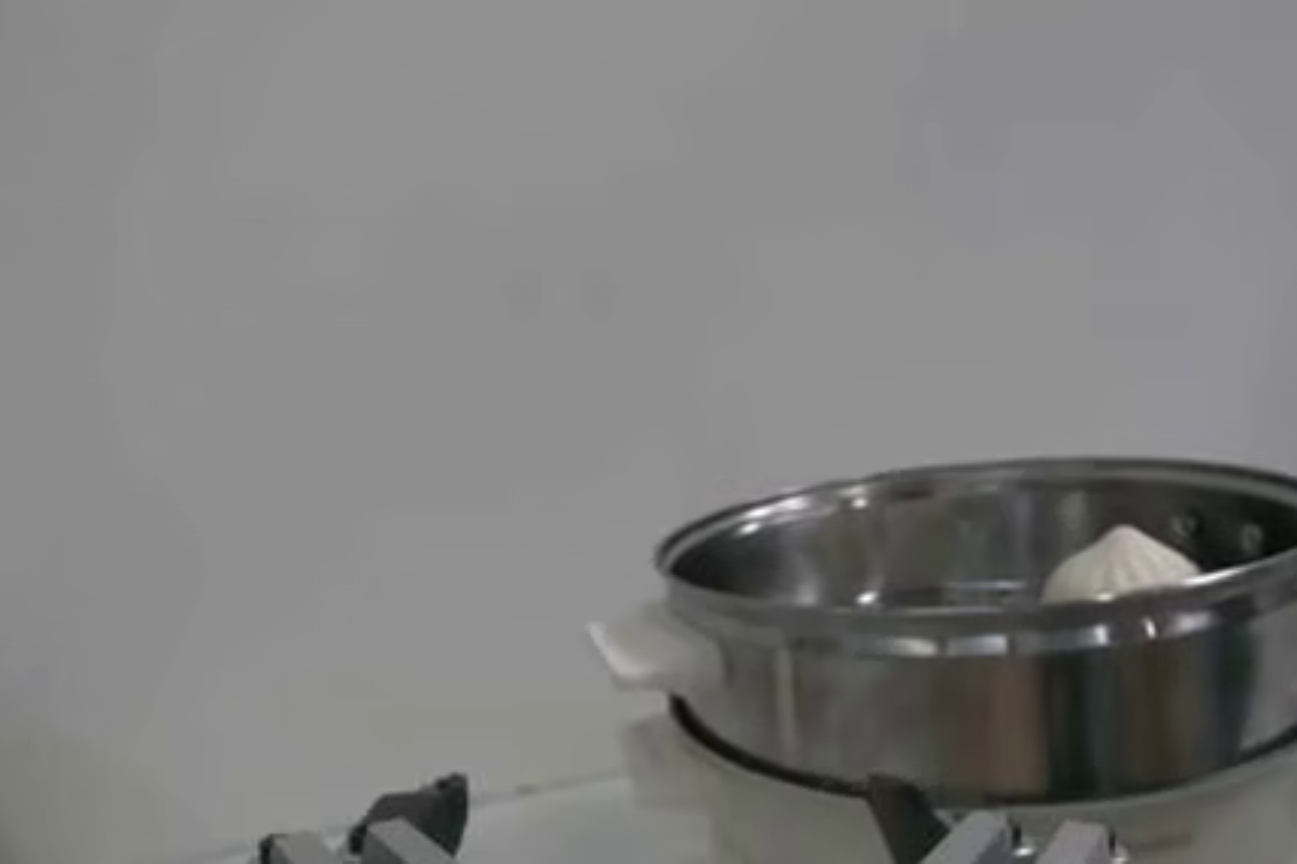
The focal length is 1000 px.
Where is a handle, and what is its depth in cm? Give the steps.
Location: (659, 659)
Edge pixels: (607, 669), (702, 635)
Size in the image = √((702 − 607)² + (669 − 635)²) = 101 px
True size ≈ 4.2 cm
Depth = focal length × true size / size in the image = 1000 × 4.2 / 101 = 41.6 cm
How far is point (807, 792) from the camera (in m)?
0.383
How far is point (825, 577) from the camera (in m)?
0.564
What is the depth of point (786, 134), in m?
0.693
